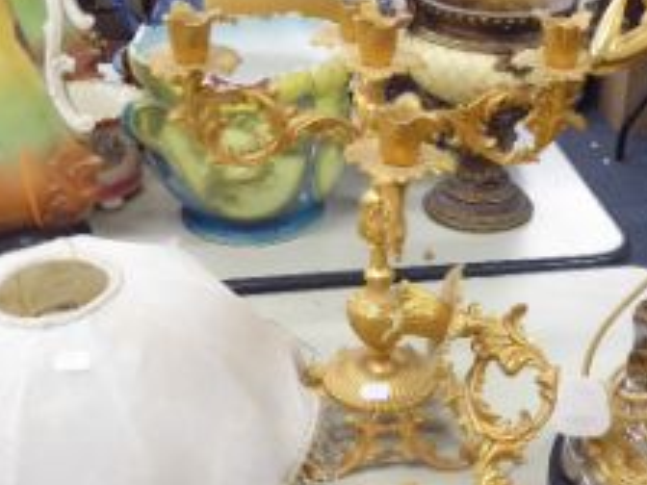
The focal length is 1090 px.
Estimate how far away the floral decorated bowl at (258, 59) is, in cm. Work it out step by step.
Opposite edges: (243, 17), (243, 243)
Actual size ≈ 25.8 cm
Size in pixels = 243 - 17 = 226 px
Depth = focal length × actual size / size in pixels = 1090 × 25.8 / 226 = 124.4 cm
